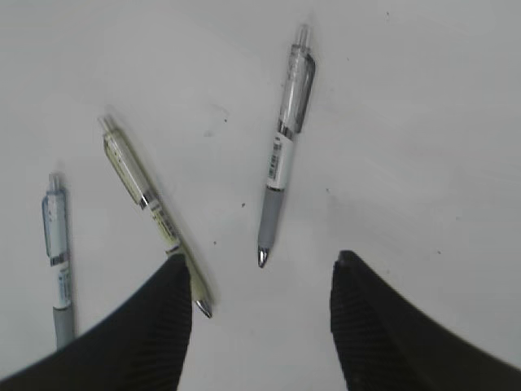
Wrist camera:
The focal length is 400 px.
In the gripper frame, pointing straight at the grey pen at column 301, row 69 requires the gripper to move up.
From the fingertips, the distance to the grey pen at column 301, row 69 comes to 140 mm.
